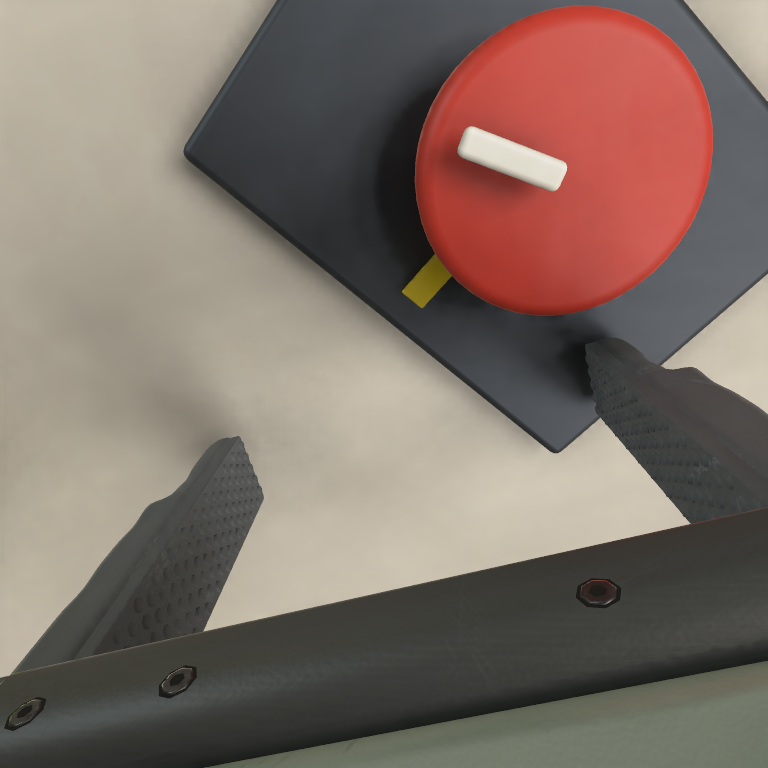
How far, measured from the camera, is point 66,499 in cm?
22.3

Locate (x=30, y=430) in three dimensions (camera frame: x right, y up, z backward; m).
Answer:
(-0.128, -0.017, -0.210)

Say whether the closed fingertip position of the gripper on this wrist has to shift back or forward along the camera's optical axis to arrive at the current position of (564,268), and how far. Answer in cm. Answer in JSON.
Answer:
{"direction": "back", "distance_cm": 5.2}

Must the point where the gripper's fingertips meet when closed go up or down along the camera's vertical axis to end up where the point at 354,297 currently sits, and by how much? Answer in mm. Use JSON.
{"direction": "up", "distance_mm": 41}

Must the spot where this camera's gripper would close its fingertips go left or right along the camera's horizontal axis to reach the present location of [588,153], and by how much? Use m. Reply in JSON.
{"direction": "right", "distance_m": 0.033}

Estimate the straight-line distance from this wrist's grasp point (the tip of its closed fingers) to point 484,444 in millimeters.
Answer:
36

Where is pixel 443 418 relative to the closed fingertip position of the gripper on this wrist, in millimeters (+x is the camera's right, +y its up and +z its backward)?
(11, 1, -19)

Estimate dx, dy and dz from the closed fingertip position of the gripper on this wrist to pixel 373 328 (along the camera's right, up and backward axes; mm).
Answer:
(-14, 31, -5)

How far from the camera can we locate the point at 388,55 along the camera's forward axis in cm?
14.6

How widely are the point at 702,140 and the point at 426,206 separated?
2.30 inches

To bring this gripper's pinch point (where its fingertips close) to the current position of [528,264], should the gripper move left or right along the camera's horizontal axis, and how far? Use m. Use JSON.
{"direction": "right", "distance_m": 0.023}

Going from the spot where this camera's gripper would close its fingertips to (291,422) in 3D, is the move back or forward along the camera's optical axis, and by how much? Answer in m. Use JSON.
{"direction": "forward", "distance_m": 0.021}

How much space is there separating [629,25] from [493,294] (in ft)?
0.19

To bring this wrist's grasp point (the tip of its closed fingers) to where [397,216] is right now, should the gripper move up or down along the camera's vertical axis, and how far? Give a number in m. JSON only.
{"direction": "up", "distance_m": 0.060}

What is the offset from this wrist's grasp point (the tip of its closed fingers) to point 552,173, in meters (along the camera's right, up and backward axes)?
(0.023, 0.055, 0.070)

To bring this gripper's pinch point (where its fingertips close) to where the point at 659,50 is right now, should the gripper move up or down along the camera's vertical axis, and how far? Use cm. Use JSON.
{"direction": "up", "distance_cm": 7.9}

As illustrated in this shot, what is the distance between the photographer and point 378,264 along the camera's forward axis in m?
0.17

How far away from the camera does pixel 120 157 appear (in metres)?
0.17

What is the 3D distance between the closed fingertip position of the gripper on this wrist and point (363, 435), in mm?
29

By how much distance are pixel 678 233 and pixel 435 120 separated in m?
0.06
